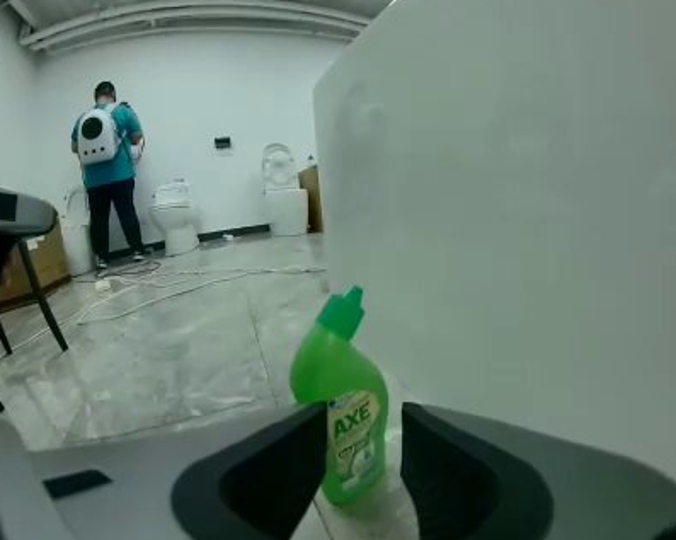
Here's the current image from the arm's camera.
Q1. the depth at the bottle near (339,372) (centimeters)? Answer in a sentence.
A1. In this image, the depth of the bottle near (339,372) is roughly 17cm.

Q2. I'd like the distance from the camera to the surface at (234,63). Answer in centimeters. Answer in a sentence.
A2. The depth of the surface at (234,63) is 250cm.

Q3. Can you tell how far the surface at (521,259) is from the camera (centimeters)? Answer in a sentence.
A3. The surface at (521,259) is at a depth of 18cm.

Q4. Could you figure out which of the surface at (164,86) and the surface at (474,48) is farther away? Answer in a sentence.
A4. Out of the surface at (164,86) and the surface at (474,48), the one further from the camera is the surface at (164,86).

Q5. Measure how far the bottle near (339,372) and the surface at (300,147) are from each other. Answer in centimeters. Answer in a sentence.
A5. The bottle near (339,372) and the surface at (300,147) are 332cm apart.

